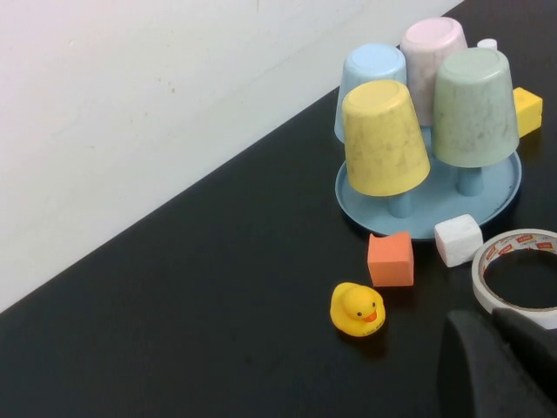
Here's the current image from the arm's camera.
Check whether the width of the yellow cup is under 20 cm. Yes
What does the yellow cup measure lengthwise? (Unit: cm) 11 cm
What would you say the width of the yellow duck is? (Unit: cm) 5 cm
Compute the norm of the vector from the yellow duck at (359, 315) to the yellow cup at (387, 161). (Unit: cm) 14 cm
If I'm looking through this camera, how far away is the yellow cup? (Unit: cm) 49 cm
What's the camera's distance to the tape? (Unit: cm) 49 cm
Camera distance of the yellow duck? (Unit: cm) 46 cm
